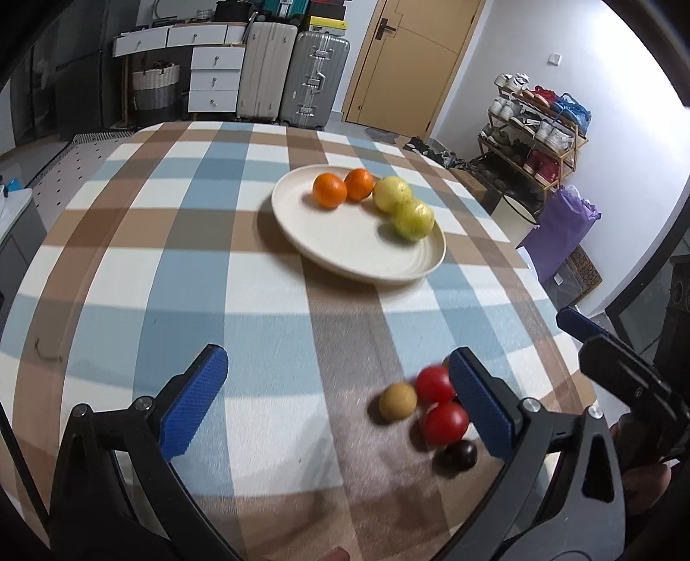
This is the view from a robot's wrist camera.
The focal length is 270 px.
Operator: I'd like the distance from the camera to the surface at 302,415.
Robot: 0.19 metres
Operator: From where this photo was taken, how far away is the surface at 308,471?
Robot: 0.16 metres
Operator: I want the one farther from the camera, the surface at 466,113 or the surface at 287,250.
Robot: the surface at 466,113
